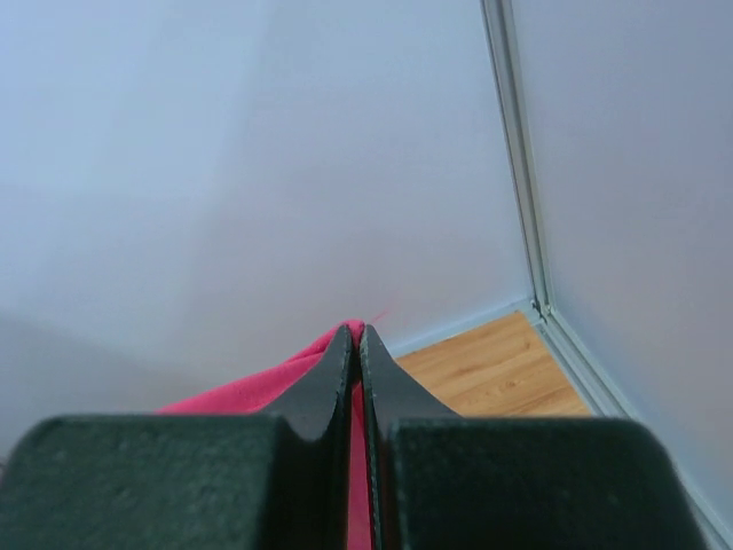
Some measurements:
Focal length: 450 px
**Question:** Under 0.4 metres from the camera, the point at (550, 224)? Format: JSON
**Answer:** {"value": false}

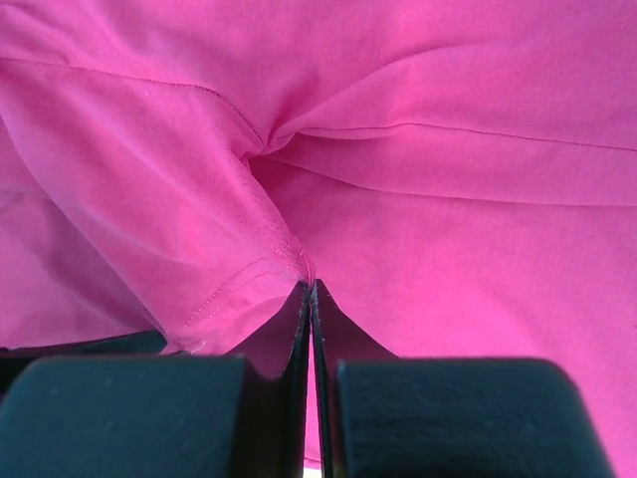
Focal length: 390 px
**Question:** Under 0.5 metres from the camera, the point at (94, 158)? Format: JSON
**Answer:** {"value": true}

